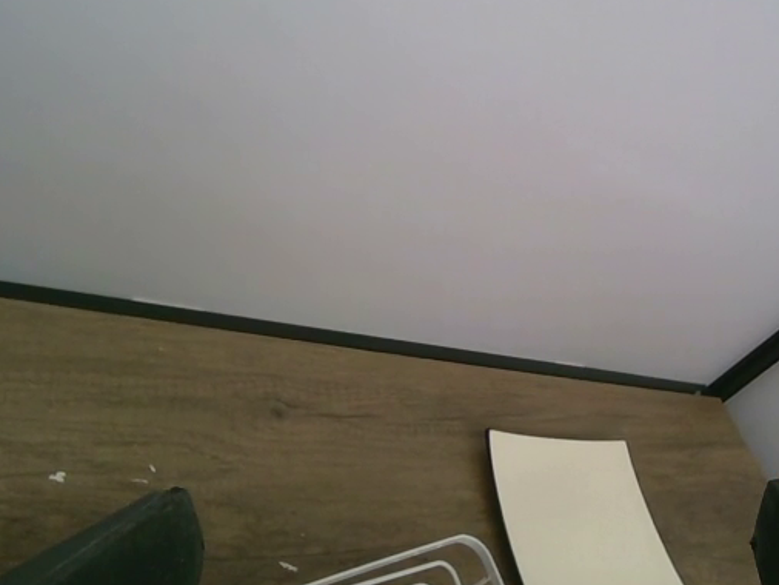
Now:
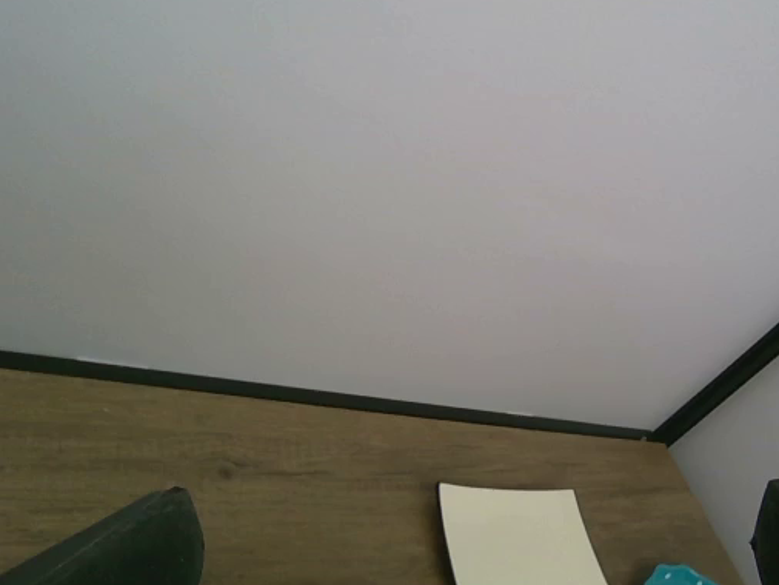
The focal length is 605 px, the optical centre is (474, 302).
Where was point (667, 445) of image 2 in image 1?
[722, 400]
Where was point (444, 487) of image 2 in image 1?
[494, 434]
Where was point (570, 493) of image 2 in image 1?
[622, 444]
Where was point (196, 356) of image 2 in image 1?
[247, 298]
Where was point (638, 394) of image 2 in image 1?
[694, 347]
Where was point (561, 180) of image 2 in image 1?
[621, 115]
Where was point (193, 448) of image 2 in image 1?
[245, 388]
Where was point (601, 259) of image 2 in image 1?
[661, 201]
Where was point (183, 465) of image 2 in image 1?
[237, 405]
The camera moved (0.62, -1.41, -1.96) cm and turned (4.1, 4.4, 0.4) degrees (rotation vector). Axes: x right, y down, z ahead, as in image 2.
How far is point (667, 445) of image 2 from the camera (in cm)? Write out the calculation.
Same point in image 1: (722, 400)
Lens distortion: small
With the camera's turn undone = (722, 400) rotated by (-4.1, -4.4, -0.4) degrees = (673, 440)
Parallax in x = 673 - 667 = 6 px, too small to triangulate
Depth ≈ 107.1 cm
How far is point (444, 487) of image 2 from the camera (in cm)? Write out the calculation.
Same point in image 1: (494, 434)
Lens distortion: small
With the camera's turn undone = (494, 434) rotated by (-4.1, -4.4, -0.4) degrees = (449, 480)
Parallax in y = 480 - 487 = -7 px, too small to triangulate
Depth ≈ 66.9 cm
